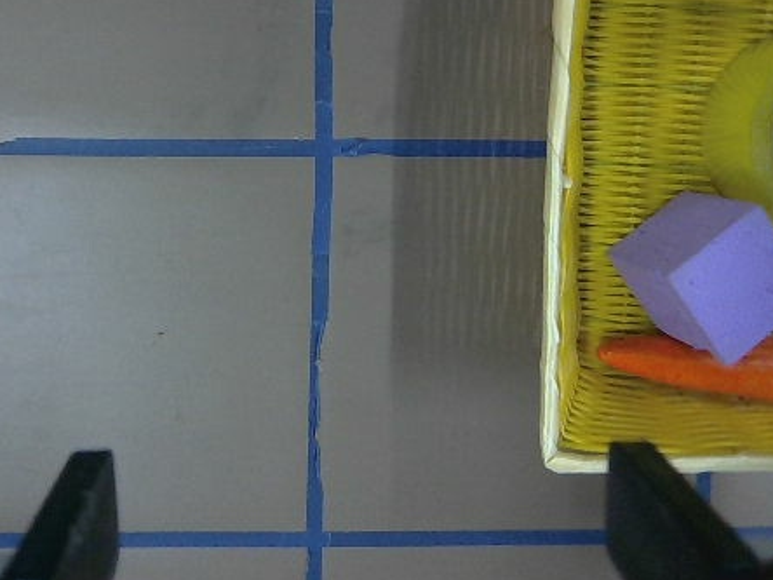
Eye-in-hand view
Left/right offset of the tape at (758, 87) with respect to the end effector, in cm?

Right 22.4 cm

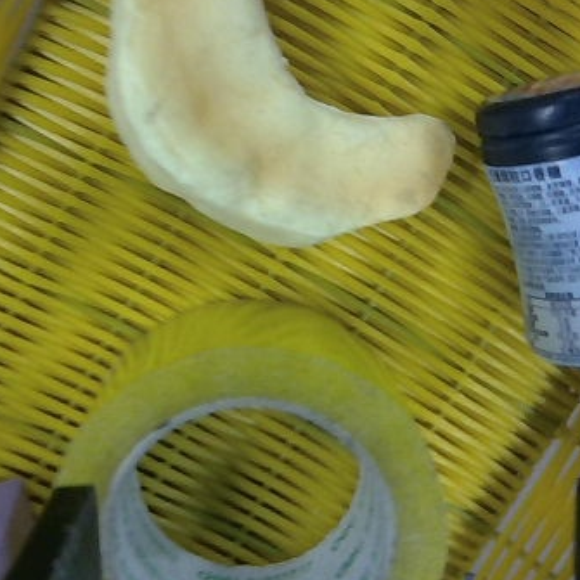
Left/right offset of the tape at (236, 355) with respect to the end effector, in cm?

Left 2.2 cm

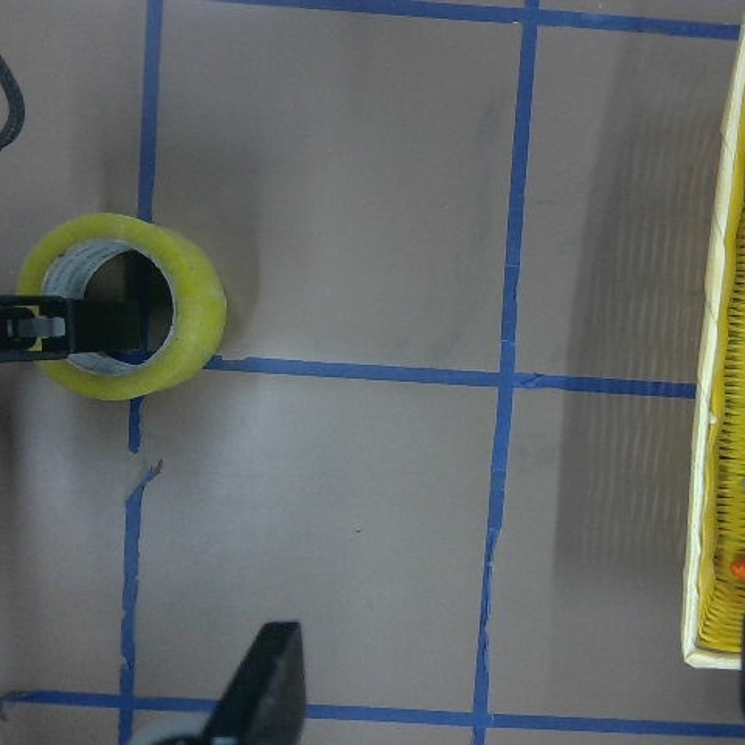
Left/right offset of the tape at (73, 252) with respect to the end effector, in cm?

Left 24.5 cm

